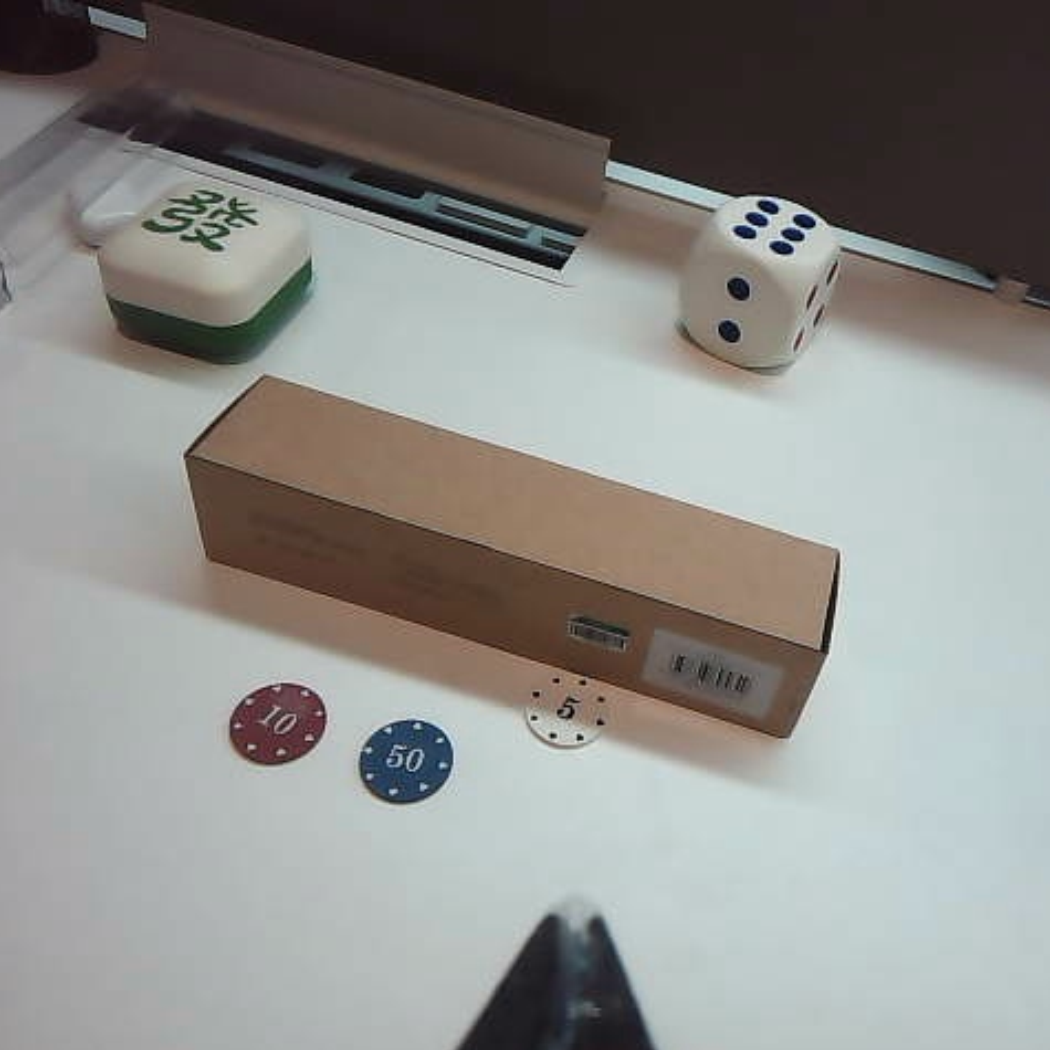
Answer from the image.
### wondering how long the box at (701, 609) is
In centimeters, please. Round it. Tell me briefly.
From one end to the other, the box at (701, 609) is roughly 29 centimeters.

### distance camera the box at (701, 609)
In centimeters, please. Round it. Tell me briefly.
In camera coordinates, the box at (701, 609) has a depth of 43 centimeters.

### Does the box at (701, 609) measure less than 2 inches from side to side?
no

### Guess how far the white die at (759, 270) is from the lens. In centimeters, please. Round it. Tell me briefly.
In camera coordinates, the white die at (759, 270) has a depth of 61 centimeters.

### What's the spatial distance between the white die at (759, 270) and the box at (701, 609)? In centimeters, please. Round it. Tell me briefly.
Going straight from the white die at (759, 270) to the box at (701, 609) covers 27 centimeters.

